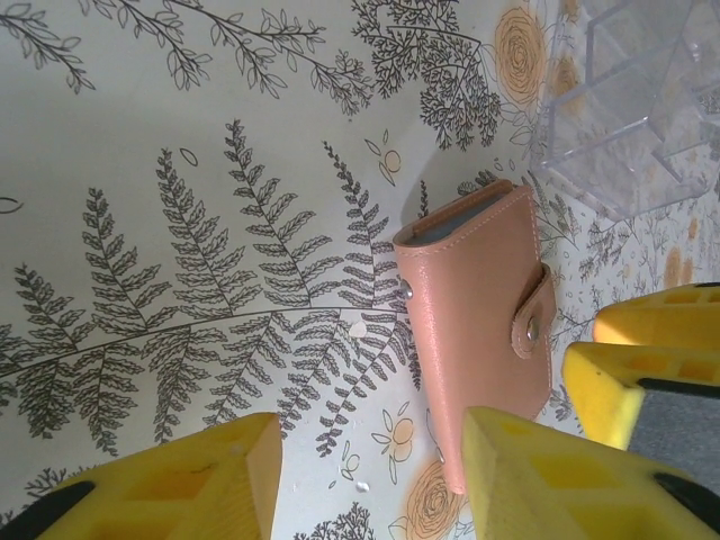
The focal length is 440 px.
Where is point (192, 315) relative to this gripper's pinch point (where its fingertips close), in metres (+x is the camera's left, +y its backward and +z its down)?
(0.046, -0.018, -0.023)

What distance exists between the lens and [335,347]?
142 millimetres

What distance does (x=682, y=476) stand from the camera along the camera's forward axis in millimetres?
63

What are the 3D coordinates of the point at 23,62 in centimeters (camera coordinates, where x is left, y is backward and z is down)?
(6.7, -8.6, -4.1)

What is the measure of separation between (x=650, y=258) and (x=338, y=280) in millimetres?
282

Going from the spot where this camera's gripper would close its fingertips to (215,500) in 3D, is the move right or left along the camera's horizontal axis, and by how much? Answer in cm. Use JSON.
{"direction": "left", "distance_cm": 2.2}

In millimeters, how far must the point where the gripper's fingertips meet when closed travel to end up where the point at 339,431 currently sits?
58

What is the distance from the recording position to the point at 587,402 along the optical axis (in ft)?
0.45

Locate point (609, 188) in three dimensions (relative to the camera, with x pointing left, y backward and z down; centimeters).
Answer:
(-13.0, -23.1, -4.4)

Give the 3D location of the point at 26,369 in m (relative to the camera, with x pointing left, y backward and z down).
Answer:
(0.071, -0.091, 0.021)

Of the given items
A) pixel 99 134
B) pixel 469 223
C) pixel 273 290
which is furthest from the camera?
pixel 469 223

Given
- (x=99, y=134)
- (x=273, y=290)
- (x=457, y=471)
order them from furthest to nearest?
(x=457, y=471), (x=273, y=290), (x=99, y=134)

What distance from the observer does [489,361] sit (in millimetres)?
163

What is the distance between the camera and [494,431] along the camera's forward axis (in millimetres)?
78

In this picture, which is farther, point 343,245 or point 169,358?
point 343,245

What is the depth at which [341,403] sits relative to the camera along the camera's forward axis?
146mm

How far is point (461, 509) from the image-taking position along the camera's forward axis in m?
0.20

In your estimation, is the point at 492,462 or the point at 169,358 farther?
the point at 169,358

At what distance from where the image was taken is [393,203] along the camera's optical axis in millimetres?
152

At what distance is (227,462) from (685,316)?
15.6cm

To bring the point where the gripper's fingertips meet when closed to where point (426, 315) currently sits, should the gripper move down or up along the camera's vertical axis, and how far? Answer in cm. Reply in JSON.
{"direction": "up", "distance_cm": 2.0}

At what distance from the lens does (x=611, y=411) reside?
0.402ft

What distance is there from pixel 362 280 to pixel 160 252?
0.06 metres

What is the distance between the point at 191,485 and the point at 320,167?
0.09m

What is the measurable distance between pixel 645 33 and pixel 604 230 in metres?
0.11

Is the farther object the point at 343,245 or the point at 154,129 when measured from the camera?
the point at 343,245

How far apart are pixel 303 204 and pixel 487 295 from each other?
2.89 inches
